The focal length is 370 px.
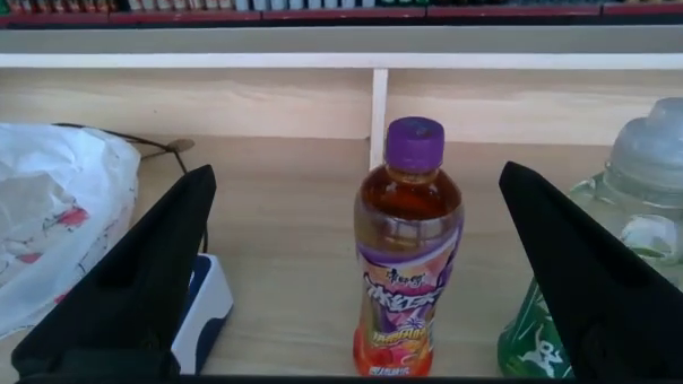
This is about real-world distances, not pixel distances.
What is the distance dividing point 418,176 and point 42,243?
19.74 inches

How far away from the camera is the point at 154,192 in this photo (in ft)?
1.754

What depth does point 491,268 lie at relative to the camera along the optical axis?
0.410 metres

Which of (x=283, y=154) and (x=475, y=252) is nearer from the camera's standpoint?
(x=475, y=252)

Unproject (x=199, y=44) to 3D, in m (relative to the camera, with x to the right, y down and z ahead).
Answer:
(-0.196, -0.204, 0.509)

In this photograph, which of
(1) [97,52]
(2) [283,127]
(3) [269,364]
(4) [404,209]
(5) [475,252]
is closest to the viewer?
(4) [404,209]

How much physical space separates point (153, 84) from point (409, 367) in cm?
60.8

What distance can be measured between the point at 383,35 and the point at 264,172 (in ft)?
0.860

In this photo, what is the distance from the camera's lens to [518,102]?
575mm

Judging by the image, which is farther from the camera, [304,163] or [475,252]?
[304,163]

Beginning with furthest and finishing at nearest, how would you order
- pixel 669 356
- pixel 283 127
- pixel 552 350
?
1. pixel 283 127
2. pixel 552 350
3. pixel 669 356

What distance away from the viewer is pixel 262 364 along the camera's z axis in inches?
12.84

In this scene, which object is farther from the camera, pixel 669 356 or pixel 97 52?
pixel 97 52

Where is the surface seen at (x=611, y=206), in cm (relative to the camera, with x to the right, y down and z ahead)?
(14.5, 0.8, 20.3)

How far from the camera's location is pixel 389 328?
0.246m

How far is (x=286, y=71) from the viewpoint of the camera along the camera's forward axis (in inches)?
23.45

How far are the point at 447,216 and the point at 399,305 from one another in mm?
69

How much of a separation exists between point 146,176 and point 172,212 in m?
0.545

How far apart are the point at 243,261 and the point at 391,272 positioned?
0.259 meters

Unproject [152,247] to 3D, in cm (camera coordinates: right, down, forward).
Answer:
(-4.3, 1.3, 8.3)

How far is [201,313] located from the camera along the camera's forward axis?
30.4 centimetres

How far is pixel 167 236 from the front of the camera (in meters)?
0.086

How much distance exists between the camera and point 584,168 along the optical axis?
56.0cm
